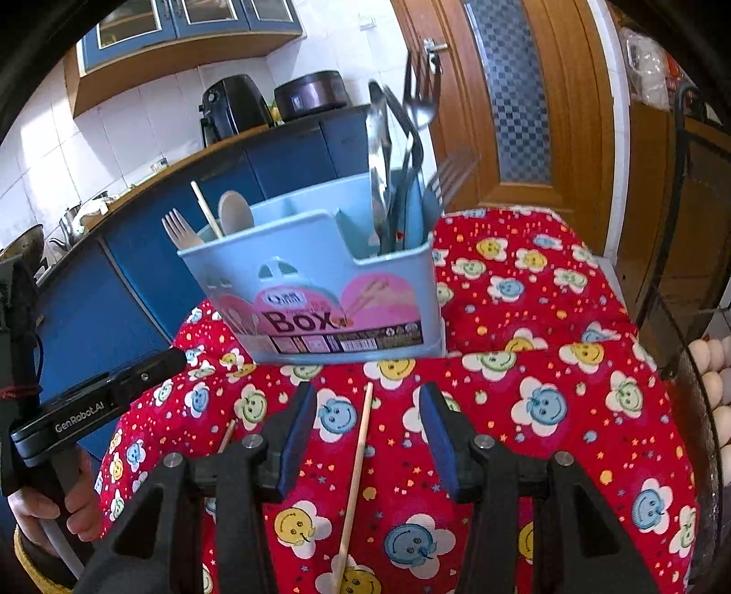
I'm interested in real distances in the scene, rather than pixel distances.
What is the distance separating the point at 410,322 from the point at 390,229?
0.218 feet

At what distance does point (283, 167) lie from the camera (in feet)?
2.566

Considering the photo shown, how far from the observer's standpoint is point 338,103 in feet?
3.079

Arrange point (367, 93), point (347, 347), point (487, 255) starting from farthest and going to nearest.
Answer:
point (367, 93) > point (487, 255) > point (347, 347)

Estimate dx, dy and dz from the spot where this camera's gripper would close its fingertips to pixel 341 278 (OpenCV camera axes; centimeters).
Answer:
(-1.6, -6.0, 3.9)

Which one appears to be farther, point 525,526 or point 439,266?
point 439,266

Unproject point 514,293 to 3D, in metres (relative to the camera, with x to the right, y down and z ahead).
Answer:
(0.145, -0.024, 0.248)

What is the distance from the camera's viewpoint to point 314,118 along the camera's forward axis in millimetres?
819

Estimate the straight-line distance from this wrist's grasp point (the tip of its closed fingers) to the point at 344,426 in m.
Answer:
0.074

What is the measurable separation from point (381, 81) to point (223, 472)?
145.9 cm

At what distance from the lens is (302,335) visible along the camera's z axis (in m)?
0.211

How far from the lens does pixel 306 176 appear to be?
0.876m

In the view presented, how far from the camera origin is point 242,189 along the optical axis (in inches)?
26.42

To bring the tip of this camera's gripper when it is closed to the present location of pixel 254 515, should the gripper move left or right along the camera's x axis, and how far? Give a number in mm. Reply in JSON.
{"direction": "left", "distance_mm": 27}

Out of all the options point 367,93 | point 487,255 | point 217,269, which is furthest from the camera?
point 367,93

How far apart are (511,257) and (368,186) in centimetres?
19.5

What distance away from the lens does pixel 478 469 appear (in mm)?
68

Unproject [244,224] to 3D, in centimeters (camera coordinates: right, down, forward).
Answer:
(-8.2, -6.3, 16.9)

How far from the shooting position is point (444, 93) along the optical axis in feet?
2.896

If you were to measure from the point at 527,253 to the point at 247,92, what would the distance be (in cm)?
107.9

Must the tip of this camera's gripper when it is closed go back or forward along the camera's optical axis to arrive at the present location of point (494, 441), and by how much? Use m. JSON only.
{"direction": "back", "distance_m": 0.054}

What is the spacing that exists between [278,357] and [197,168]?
1.979 feet

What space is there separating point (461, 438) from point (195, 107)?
146.0 cm

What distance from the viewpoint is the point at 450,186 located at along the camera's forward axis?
0.386ft

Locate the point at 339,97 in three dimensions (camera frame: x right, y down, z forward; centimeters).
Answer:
(-11.7, -94.4, 92.3)

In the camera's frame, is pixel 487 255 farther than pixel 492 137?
No

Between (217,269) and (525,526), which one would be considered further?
(217,269)
